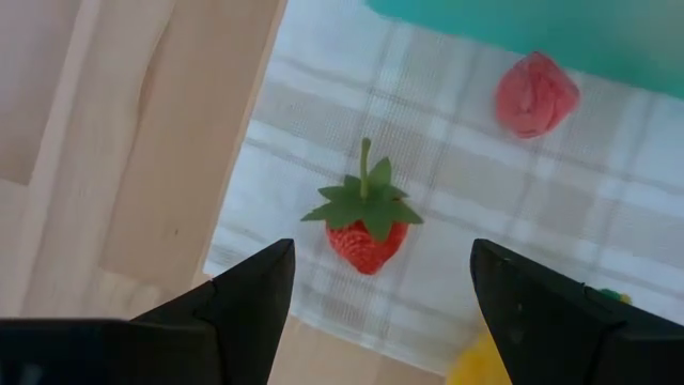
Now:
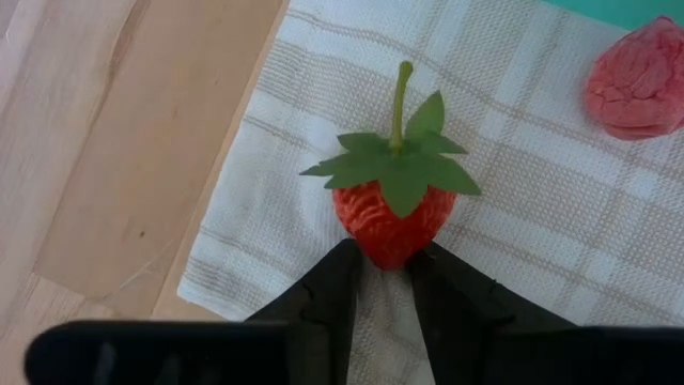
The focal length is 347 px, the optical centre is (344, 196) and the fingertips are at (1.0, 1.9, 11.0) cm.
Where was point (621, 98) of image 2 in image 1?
[513, 112]
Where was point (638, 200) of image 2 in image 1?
[543, 180]
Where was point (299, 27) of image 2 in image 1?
[282, 69]
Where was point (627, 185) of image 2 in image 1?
[535, 169]
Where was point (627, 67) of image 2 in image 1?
[515, 90]
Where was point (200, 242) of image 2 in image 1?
[220, 233]
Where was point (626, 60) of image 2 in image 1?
[514, 85]
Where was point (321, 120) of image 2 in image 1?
[304, 140]
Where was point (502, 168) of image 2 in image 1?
[446, 161]
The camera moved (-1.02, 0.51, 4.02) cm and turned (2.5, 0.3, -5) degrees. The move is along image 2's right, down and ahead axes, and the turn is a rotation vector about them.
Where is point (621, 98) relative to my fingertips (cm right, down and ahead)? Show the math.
Match in image 1: (513, 112)
Lens distortion: small
With the camera's turn undone = (513, 112) rotated by (-2.5, -0.3, 5) degrees = (515, 143)
Shift in x = 515 − 621 = -106 px
Pixels from centre = 515 − 344 = 171 px
Depth = (focal length × move right − pixels from centre × move ahead) ÷ shift = (347 × (-1.02) − 171 × 4.02) ÷ (-106) = (-353.94 − 687.42) ÷ (-106) = -1041.36 ÷ (-106) = 9.8 cm
Right of the camera = (x − centre x) × depth ÷ focal length = (621 − 344) × 9.8 ÷ 347 = 7.8 cm
Down from the camera = (y − centre y) × depth ÷ focal length = (98 − 196) × 9.8 ÷ 347 = -2.8 cm
From the fingertips = (right, down, depth) − fingertips = (7.8, -2.8, 9.8) − (1.0, 1.9, 11.0) = (6.8, -4.7, -1.2) cm
Between the fingers? no
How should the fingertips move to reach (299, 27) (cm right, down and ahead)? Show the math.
Match in image 1: (282, 69)
Lens distortion: small
With the camera's turn undone = (282, 69) rotated by (-2.5, -0.3, 5) degrees = (292, 81)
Shift in y = 81 − 27 = 54 px
Pixels from centre = 81 − 196 = -115 px
Depth = (focal length × move down − pixels from centre × move ahead) ÷ shift = (347 × 0.51 − (-115) × 4.02) ÷ 54 = (176.97 − (-462.3)) ÷ 54 = 639.27 ÷ 54 = 11.8 cm
Right of the camera = (x − centre x) × depth ÷ focal length = (299 − 344) × 11.8 ÷ 347 = -1.5 cm
Down from the camera = (y − centre y) × depth ÷ focal length = (27 − 196) × 11.8 ÷ 347 = -5.7 cm
From the fingertips = (right, down, depth) − fingertips = (-1.5, -5.7, 11.8) − (1.0, 1.9, 11.0) = (-2.5, -7.6, 0.8) cm
Between the fingers? no
